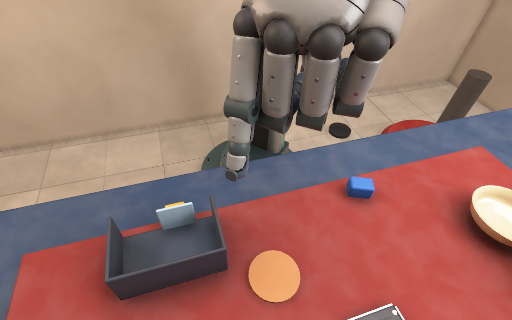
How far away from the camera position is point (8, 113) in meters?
1.453

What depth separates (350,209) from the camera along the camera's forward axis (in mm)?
466

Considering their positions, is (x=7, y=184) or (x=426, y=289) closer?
(x=426, y=289)

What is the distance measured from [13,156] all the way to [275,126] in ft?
6.388

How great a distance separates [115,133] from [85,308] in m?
1.561

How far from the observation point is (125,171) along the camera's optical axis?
1.515 m

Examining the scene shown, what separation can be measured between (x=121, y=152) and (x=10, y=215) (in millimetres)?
1238

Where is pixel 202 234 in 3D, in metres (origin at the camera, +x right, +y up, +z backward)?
(-0.080, -0.111, -0.420)

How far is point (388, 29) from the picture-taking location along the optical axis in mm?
119

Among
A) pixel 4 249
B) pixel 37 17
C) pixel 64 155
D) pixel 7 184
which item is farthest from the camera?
pixel 64 155

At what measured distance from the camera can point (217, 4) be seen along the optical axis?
1.397m

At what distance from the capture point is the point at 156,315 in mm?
345

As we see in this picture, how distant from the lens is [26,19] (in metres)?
1.208

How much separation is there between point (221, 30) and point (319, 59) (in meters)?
1.519

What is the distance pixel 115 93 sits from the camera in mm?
1552

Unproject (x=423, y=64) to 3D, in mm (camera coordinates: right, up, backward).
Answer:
(1259, 718, -2121)

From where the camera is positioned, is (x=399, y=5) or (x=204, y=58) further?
(x=204, y=58)

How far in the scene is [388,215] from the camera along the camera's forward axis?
0.460 metres

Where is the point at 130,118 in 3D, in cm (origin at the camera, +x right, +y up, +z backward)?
(-75.0, 24.8, -168.7)

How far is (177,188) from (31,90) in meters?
1.404

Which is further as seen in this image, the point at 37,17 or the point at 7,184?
the point at 7,184

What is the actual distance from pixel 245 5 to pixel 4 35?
5.261 ft

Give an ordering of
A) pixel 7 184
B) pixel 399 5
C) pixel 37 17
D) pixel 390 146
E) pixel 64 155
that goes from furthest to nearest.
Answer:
pixel 64 155, pixel 7 184, pixel 37 17, pixel 390 146, pixel 399 5
